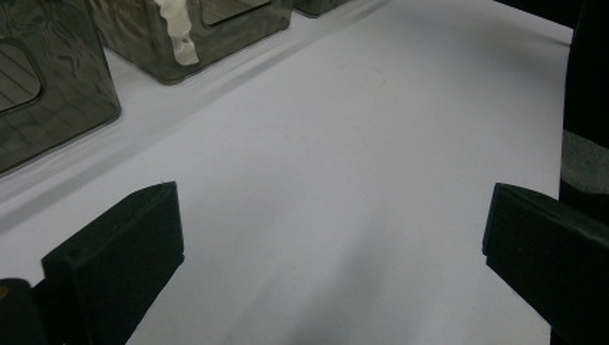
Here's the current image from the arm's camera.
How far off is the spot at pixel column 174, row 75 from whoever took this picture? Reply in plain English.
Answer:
The scene depth at the spot at pixel column 174, row 75 is 0.218 metres.
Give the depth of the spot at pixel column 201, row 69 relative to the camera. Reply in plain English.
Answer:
The depth of the spot at pixel column 201, row 69 is 0.239 metres.
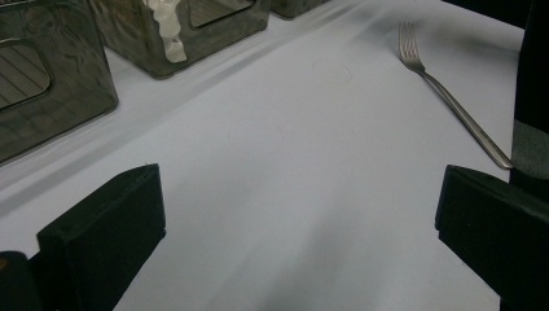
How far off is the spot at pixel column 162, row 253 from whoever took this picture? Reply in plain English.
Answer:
The scene depth at the spot at pixel column 162, row 253 is 0.143 metres.
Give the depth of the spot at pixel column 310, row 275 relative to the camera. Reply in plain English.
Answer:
The depth of the spot at pixel column 310, row 275 is 0.149 metres.
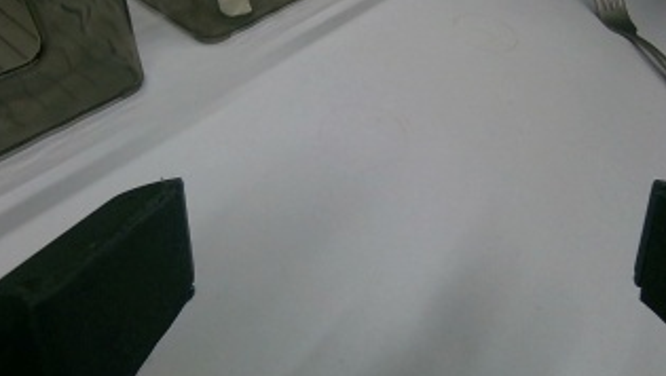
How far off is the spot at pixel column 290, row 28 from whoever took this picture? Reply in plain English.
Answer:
The scene depth at the spot at pixel column 290, row 28 is 0.249 metres.
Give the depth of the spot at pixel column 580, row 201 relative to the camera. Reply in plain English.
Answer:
The depth of the spot at pixel column 580, row 201 is 0.195 metres.
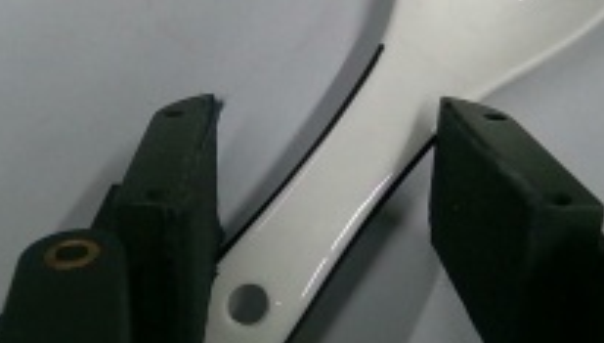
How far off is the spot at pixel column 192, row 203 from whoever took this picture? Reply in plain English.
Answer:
The scene depth at the spot at pixel column 192, row 203 is 0.073 metres.
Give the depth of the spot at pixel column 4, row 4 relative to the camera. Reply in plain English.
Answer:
The depth of the spot at pixel column 4, row 4 is 0.122 metres.
